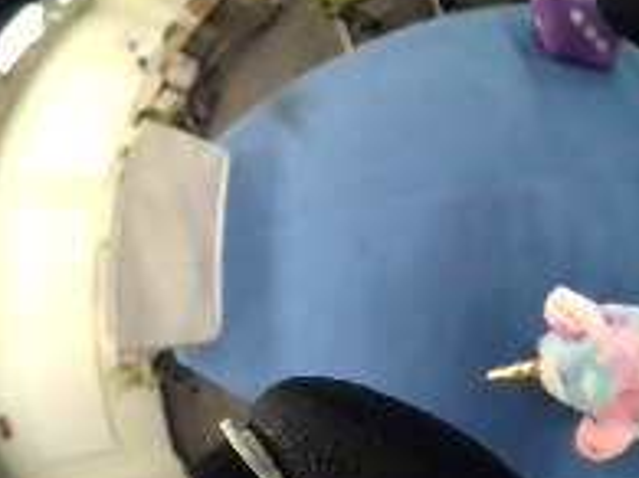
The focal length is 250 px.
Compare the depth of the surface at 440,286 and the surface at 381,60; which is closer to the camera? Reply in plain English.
The surface at 440,286, it seems.
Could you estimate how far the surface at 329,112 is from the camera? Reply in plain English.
The depth is 297 millimetres.
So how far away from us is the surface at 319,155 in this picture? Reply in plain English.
The camera is 292 millimetres from the surface at 319,155.
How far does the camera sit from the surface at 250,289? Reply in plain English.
Around 328 millimetres.
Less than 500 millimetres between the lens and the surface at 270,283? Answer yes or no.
yes
